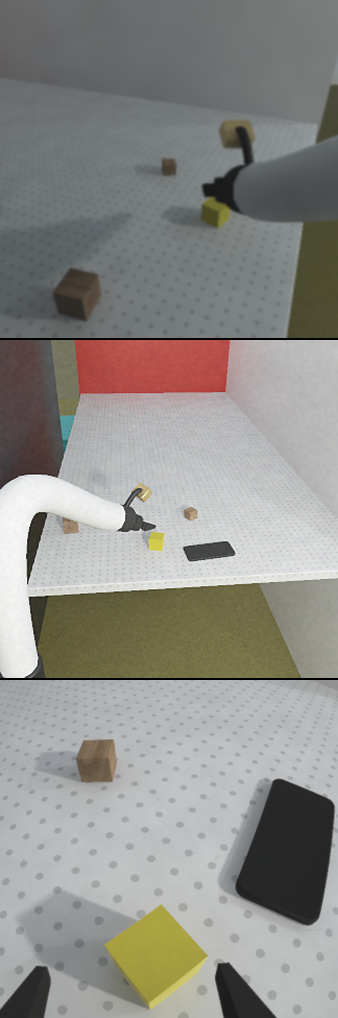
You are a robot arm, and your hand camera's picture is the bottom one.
Where does the phone sit laterally compared with the fingertips? Reply in plain English. Lining my fingers up with the phone takes a sideways move of 12.6 centimetres right.
The gripper needs to line up with the cube at (96, 761); what side-to-side move does that take? Reply in plain English. The side-to-side move that centers the gripper on the cube at (96, 761) is 3.2 centimetres left.
How far must the end effector move forward until its tips are level with the block at (156, 956)? Reply in plain English. The approach depth from the fingertips to the block at (156, 956) is about 4.5 centimetres.
How far ahead of your fingertips is the phone, counting only the way the gripper faces? Reply in plain English. The fingertips would draw even with the phone after a forward move of 12.8 centimetres.
